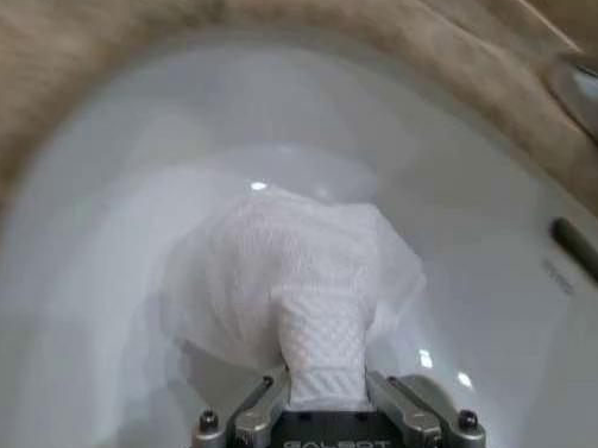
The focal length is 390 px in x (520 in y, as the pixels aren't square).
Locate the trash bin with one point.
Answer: I don't see the trash bin anywhere in the frame.
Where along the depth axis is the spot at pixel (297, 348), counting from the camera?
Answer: 15.8 cm
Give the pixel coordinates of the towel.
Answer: (291, 275)
